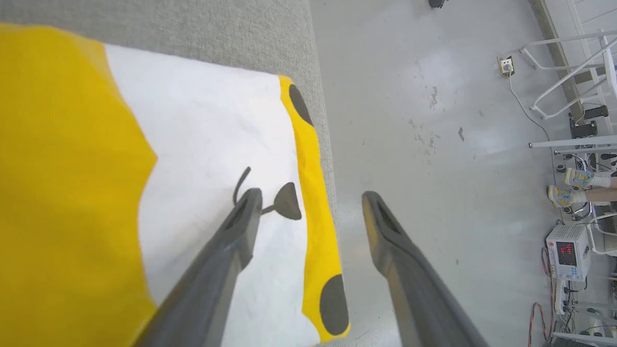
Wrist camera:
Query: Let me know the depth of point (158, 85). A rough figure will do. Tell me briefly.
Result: The camera sees point (158, 85) at a depth of 11 cm.
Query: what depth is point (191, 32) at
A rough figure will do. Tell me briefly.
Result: From the viewpoint of this photo, point (191, 32) is 12 cm away.
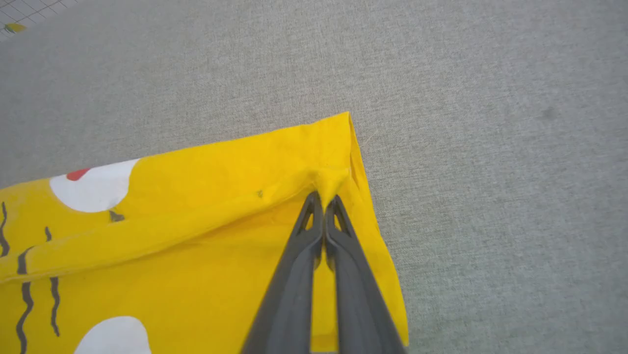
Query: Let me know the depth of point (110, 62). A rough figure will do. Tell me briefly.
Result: The camera sees point (110, 62) at a depth of 22 cm.
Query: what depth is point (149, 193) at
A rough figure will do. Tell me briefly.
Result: From the viewpoint of this photo, point (149, 193) is 16 cm away.
